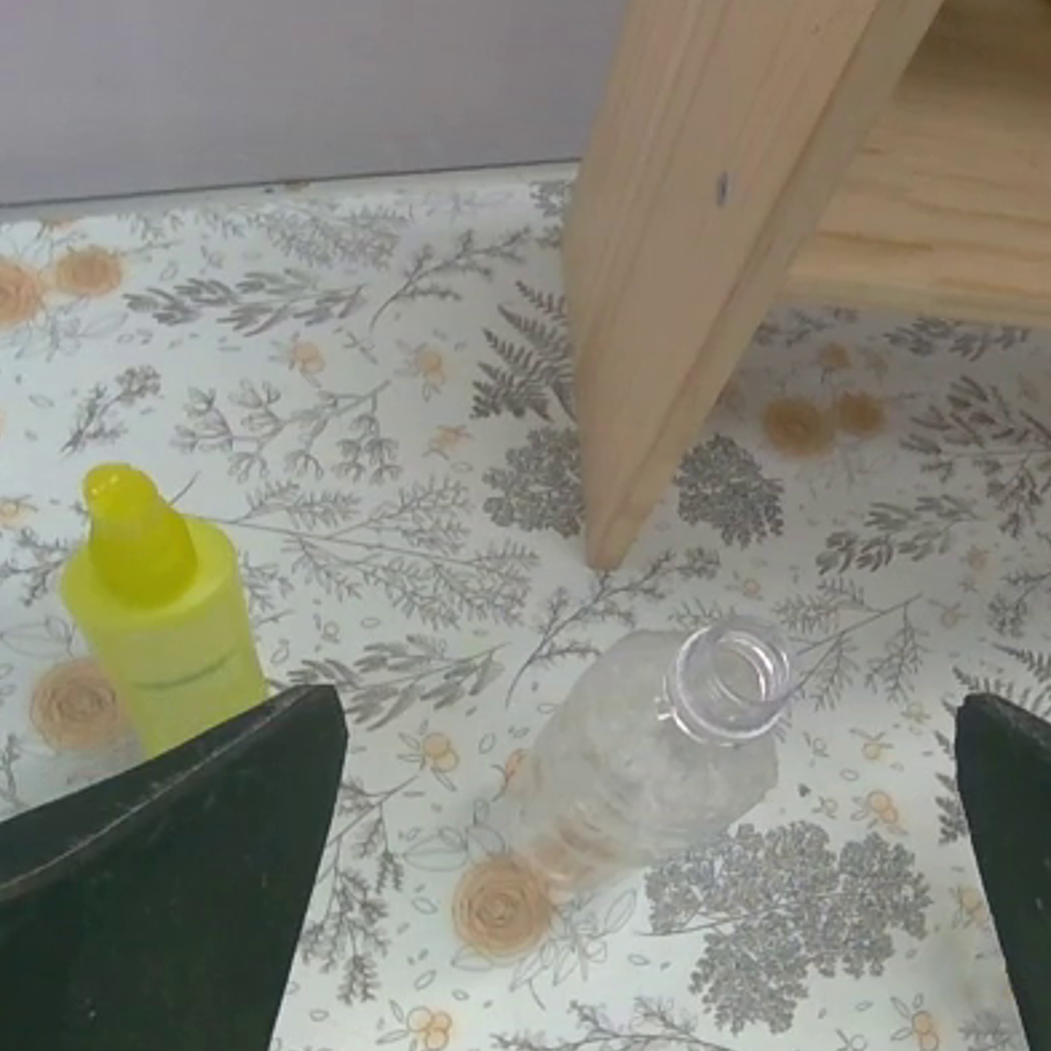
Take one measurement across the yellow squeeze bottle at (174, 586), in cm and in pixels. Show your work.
Real span ≈ 4.4 cm
Opposite edges: (80, 635), (237, 554)
Span in the image = √((237 - 80)² + (635 - 554)²) = 177 px
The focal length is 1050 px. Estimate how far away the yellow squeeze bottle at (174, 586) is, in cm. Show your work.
Distance = focal length × real span / span in the image = 1050 × 4.4 / 177 = 26.1 cm
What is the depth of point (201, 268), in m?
0.503
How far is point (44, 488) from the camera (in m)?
0.440
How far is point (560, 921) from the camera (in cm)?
42.4
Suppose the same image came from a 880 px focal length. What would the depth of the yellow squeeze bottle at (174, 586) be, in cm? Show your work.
Distance = focal length × real span / span in the image = 880 × 4.4 / 177 = 21.9 cm
